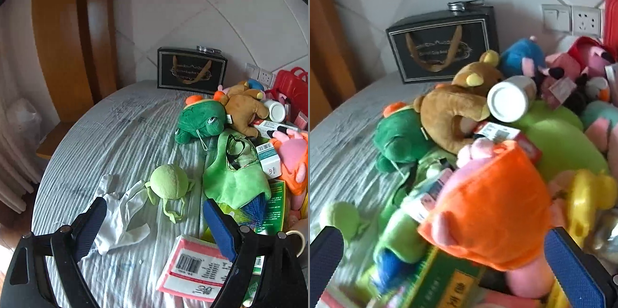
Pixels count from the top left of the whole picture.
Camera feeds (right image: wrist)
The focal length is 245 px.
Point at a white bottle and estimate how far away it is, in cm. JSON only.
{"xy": [508, 100], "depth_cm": 28.4}
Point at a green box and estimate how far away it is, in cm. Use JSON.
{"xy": [441, 290], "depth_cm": 20.4}
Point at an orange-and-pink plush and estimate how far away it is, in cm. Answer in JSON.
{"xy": [489, 203], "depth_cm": 18.2}
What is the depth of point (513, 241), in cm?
18.9
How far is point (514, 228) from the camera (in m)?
0.187
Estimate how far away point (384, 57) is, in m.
0.772
